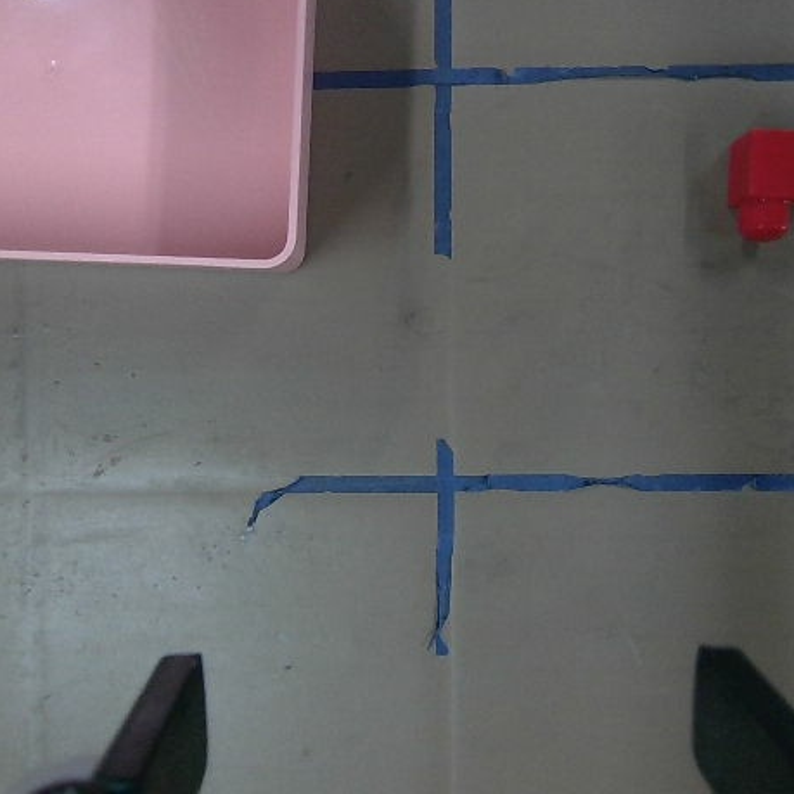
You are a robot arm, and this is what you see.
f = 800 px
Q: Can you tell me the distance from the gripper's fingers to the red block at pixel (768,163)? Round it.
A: 15 in
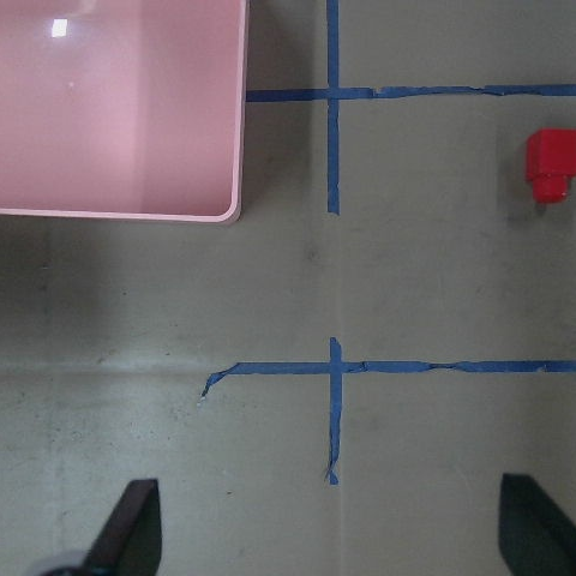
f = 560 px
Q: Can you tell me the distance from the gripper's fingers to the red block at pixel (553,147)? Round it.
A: 16 in
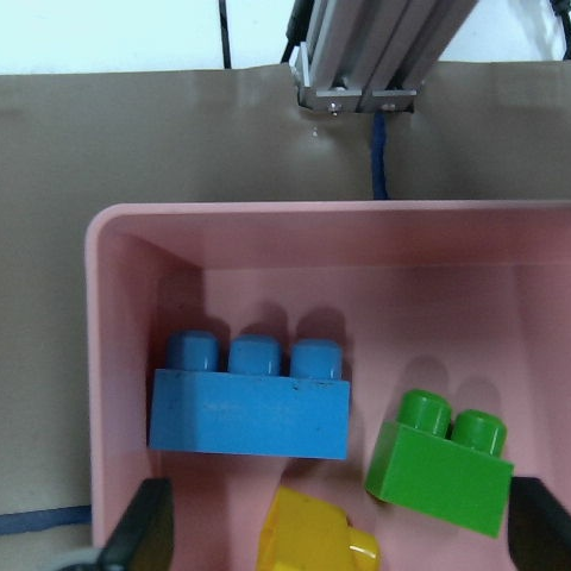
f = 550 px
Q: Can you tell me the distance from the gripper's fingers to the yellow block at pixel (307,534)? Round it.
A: 5 in
